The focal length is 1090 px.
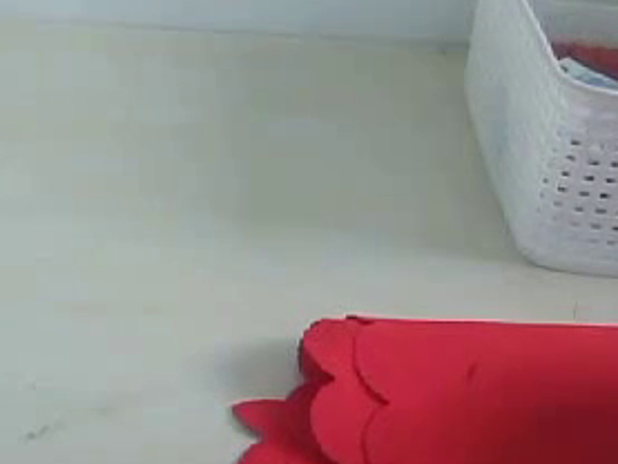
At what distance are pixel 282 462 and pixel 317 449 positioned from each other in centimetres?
1.3

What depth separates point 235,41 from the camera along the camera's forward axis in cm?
66.4

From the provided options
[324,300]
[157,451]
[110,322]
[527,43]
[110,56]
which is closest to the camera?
[157,451]

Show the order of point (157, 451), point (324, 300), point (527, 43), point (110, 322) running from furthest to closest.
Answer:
point (527, 43) > point (324, 300) > point (110, 322) > point (157, 451)

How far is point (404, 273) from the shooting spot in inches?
18.86

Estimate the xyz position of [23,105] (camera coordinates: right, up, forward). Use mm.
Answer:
(-149, 66, 565)

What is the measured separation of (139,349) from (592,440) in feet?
0.548

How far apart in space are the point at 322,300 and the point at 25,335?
123 mm

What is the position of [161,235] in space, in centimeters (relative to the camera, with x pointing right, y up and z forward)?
(-6.5, -0.1, 48.1)

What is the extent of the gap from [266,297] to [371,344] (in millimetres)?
61

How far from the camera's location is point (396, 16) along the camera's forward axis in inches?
26.81

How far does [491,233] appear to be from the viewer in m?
0.516

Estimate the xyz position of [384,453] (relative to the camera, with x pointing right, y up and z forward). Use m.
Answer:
(0.026, -0.076, 0.374)

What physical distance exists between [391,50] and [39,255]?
30.0cm

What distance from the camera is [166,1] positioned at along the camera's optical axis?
0.660m

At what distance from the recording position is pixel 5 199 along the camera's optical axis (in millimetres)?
489

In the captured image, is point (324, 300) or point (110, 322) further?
point (324, 300)

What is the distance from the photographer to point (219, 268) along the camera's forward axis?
0.464 meters

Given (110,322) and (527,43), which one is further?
(527,43)

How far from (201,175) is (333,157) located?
0.071 meters

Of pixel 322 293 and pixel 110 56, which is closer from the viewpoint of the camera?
pixel 322 293

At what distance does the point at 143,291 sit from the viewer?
44.3 cm

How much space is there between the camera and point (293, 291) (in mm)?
457
